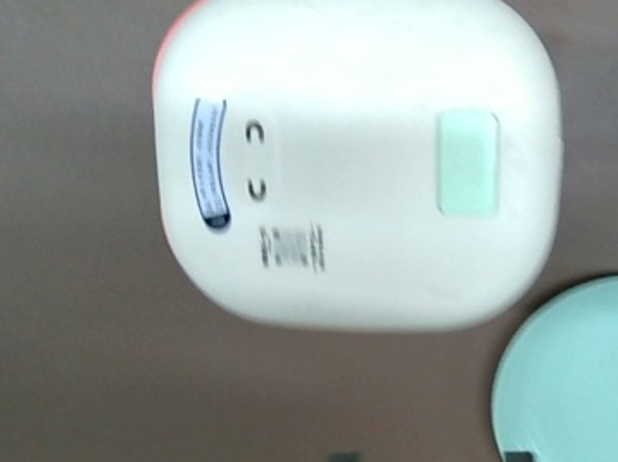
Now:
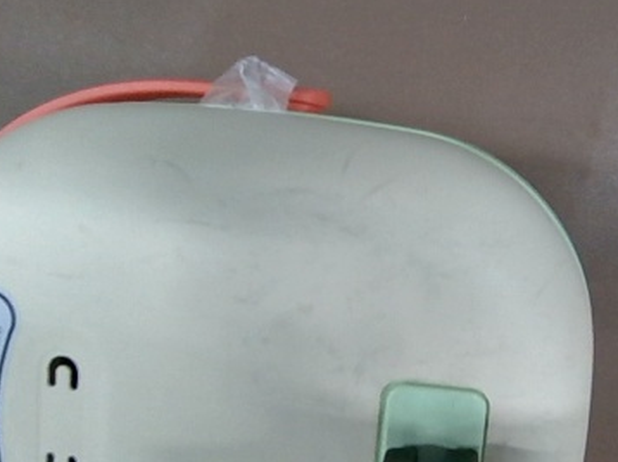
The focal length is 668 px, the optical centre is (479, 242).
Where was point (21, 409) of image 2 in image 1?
[232, 156]
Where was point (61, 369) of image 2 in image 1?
[253, 130]
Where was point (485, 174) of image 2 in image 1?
out of view
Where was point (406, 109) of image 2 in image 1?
hidden
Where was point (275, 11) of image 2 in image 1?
out of view
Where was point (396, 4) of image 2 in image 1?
out of view
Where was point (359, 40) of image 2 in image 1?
out of view
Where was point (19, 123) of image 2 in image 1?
out of view
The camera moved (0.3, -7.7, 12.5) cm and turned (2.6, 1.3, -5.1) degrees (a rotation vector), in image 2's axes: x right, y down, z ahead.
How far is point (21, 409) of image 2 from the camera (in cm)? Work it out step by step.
In image 1: (232, 156)
Lens distortion: small
Without the rotation = (232, 156) rotated by (-2.6, -1.3, 5.1) degrees = (223, 164)
Shift in y = 164 - 409 = -245 px
Pixels from centre = 164 - 242 = -78 px
Depth = (focal length · move down - pixels from centre · move ahead) / shift = (668 · (-7.7) - (-78) · 12.5) / (-245) = (-5143.6 - (-975)) / (-245) = -4168.6 / (-245) = 17.0 cm
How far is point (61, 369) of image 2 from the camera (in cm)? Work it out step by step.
In image 1: (253, 130)
Lens distortion: small
Without the rotation = (253, 130) rotated by (-2.6, -1.3, 5.1) degrees = (247, 140)
Shift in y = 140 - 369 = -229 px
Pixels from centre = 140 - 242 = -102 px
Depth = (focal length · move down - pixels from centre · move ahead) / shift = (668 · (-7.7) - (-102) · 12.5) / (-229) = (-5143.6 - (-1275)) / (-229) = -3868.6 / (-229) = 16.9 cm
